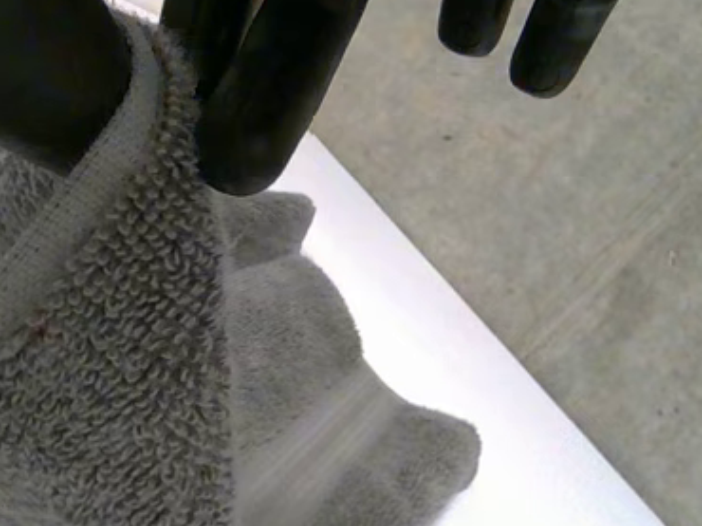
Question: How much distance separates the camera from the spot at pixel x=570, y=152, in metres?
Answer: 0.687

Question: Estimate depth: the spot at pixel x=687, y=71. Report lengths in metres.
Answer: 0.638

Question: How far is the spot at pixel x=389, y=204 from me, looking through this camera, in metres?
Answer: 0.800

